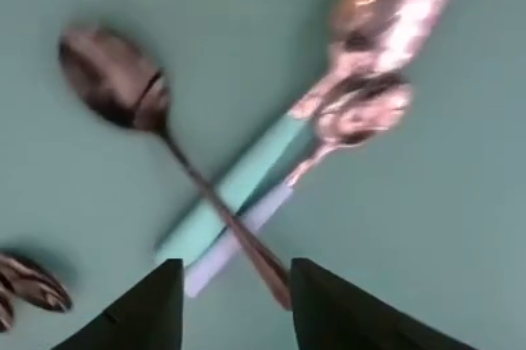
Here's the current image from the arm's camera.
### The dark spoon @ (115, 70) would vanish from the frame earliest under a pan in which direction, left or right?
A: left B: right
B

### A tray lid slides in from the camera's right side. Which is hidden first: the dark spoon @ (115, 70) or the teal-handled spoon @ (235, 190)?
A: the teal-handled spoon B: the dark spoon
A

